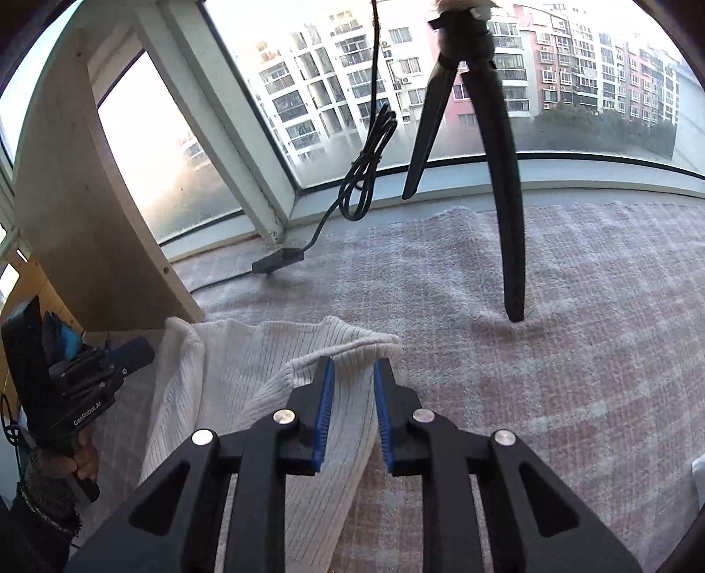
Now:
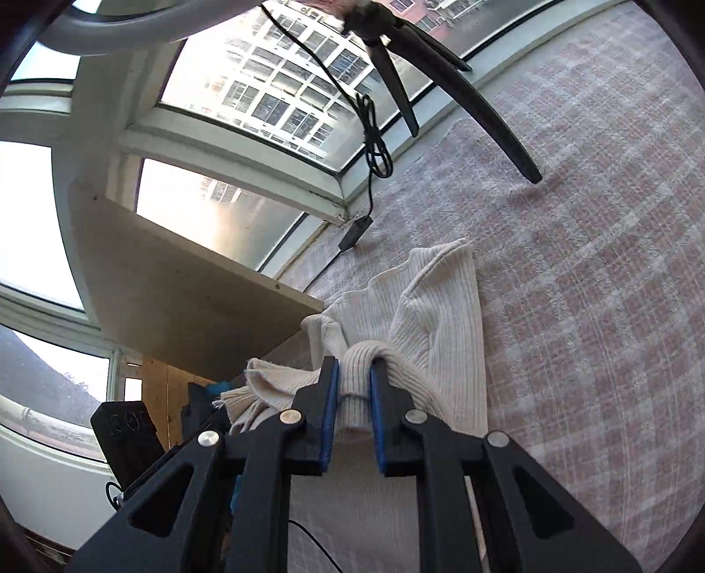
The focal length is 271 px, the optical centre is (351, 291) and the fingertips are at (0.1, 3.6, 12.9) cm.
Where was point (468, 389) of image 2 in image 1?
[323, 516]
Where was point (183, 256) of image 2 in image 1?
[97, 174]
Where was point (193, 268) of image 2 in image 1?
[101, 192]
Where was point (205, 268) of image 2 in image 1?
[111, 201]
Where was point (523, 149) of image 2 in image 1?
[523, 276]
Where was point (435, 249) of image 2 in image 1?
[357, 332]
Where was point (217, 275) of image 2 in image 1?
[117, 218]
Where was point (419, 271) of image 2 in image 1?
[324, 348]
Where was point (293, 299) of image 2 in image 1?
[173, 293]
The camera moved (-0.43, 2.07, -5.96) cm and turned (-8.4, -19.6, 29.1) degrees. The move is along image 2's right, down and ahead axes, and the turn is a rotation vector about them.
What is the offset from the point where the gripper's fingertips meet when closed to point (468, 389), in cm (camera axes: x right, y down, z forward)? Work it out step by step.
In image 1: (323, 516)
Lens distortion: too large to triangulate
Depth by eye ≈ 17.7 cm
Right of the camera ≈ 8.6 cm
Down from the camera ≈ 7.3 cm
From the fingertips = (right, down, depth) − fingertips = (8.6, 7.3, 17.7) − (0.1, 3.6, 12.9) = (8.5, 3.7, 4.8) cm
Between the fingers? no
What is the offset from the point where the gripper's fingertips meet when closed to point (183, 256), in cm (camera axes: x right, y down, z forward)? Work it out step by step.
In image 1: (97, 174)
Lens distortion: too large to triangulate
Depth by eye ≈ 27.9 cm
Right of the camera ≈ -20.3 cm
Down from the camera ≈ -4.1 cm
From the fingertips = (right, down, depth) − fingertips = (-20.3, -4.1, 27.9) − (0.1, 3.6, 12.9) = (-20.4, -7.7, 15.0) cm
Between the fingers? no
